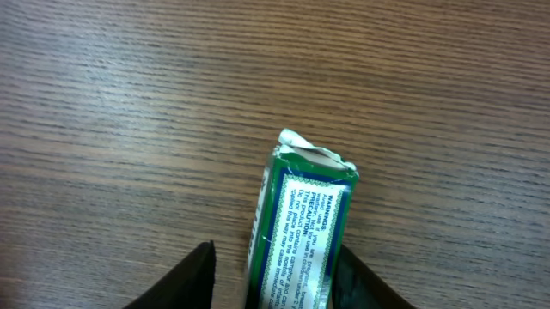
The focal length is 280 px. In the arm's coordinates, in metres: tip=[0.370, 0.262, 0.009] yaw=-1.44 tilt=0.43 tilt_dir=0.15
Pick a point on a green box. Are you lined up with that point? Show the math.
Green box: pixel (310, 178)
Spot straight below the gripper: (271, 255)
Offset right in the image ≈ 0.012 m
Offset up in the image ≈ 0.028 m
Image right, in the arm's axes = (cos(yaw), sin(yaw)) = (cos(-1.44), sin(-1.44)) = (0.130, -0.991)
Image up, in the arm's axes = (-sin(yaw), cos(yaw)) = (0.991, 0.130)
Move = offset right · image right + offset up · image up = 0.012 · (0.130, -0.991) + 0.028 · (0.991, 0.130) = (0.029, -0.008) m
New position = tip + move = (0.370, 0.262) + (0.029, -0.008) = (0.399, 0.254) m
Distance to move = √(0.029² + (-0.008)²) = 0.030 m
Lined up (within 0.02 m)? 0.030 ≥ 0.02, so no
